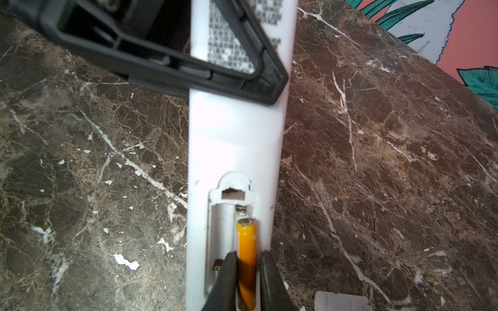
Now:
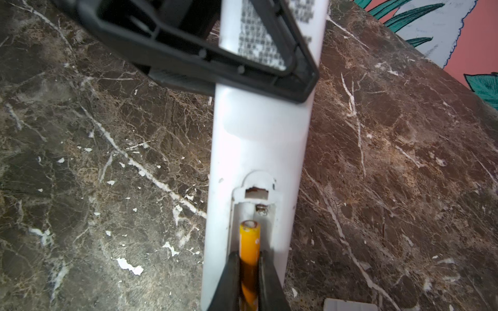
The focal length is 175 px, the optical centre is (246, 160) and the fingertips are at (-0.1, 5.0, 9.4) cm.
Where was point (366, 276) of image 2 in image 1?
[356, 270]
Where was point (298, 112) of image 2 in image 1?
[270, 114]
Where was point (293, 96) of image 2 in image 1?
[261, 98]
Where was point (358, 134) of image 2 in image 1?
[349, 131]
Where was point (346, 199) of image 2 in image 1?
[337, 194]
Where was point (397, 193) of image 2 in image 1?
[388, 187]
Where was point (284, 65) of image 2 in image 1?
[253, 68]
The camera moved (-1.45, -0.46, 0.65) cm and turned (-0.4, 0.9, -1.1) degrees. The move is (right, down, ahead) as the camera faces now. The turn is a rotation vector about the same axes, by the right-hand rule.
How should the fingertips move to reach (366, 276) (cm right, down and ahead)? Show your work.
In image 1: (356, 270)
Lens distortion: small
With the camera's turn undone = (356, 270) rotated by (0.4, -0.9, 1.1) degrees = (350, 269)
Parallax in x = 350 - 366 = -16 px
Pixels from centre = 350 - 246 = 104 px
Depth = (focal length * move right - pixels from centre * move ahead) / parallax = (175 * (-1.45) - 104 * 0.65) / (-16) = (-253.75 - 67.6) / (-16) = -321.35 / (-16) = 20.1 cm
Right of the camera ≈ 13.7 cm
Down from the camera ≈ 12.5 cm
From the fingertips = (right, down, depth) - fingertips = (13.7, 12.5, 20.1) - (-0.1, 5.0, 9.4) = (13.8, 7.5, 10.7) cm
Between the fingers? no
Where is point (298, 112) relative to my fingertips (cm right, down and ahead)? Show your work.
In image 1: (270, 114)
Lens distortion: small
With the camera's turn undone = (270, 114) rotated by (0.4, -0.9, 1.1) degrees = (268, 113)
Parallax in x = 268 - 298 = -30 px
Pixels from centre = 268 - 246 = 22 px
Depth = (focal length * move right - pixels from centre * move ahead) / parallax = (175 * (-1.45) - 22 * 0.65) / (-30) = (-253.75 - 14.3) / (-30) = -268.05 / (-30) = 8.9 cm
Right of the camera ≈ 2.6 cm
Down from the camera ≈ -2.3 cm
From the fingertips = (right, down, depth) - fingertips = (2.6, -2.3, 8.9) - (-0.1, 5.0, 9.4) = (2.7, -7.3, -0.5) cm
Between the fingers? no
